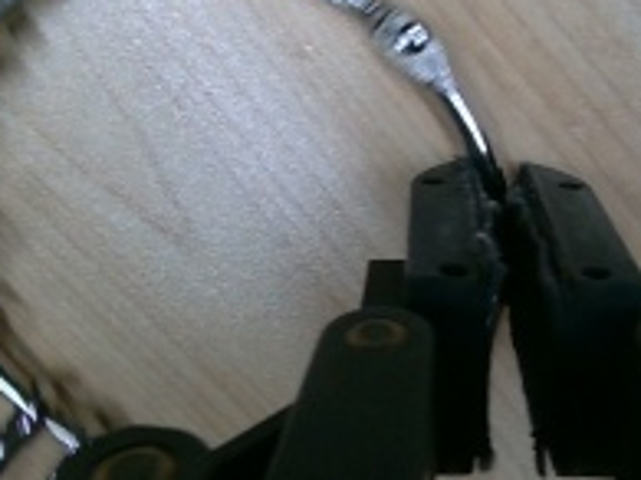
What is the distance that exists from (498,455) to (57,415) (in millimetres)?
75

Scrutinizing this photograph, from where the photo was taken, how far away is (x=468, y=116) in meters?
0.10

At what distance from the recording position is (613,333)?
0.230 ft

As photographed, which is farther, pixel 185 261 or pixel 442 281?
pixel 185 261

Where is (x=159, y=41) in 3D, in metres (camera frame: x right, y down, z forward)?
(-0.023, -0.029, 0.106)

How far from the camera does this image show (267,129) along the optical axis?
10.8cm

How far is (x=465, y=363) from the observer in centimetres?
7.5

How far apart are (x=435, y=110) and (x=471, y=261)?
36 mm

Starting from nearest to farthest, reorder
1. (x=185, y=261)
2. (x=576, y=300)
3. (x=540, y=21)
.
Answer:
(x=576, y=300) → (x=540, y=21) → (x=185, y=261)

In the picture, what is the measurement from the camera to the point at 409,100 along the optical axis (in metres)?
0.10

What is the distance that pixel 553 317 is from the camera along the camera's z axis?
7.1 centimetres

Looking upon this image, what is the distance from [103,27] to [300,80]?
0.03m

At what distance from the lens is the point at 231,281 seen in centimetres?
11.8

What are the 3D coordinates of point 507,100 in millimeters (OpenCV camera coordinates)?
(28, -21, 101)

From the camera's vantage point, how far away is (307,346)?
12.1cm

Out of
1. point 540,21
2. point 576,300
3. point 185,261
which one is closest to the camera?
point 576,300

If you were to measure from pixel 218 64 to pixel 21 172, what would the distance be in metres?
0.04

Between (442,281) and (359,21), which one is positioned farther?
(359,21)

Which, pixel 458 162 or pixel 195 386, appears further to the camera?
pixel 195 386

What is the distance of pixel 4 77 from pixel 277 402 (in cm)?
6.6

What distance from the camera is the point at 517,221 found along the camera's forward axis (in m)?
0.08

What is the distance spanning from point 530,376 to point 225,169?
0.06 metres

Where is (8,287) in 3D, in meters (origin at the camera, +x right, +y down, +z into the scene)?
(-0.049, 0.007, 0.124)
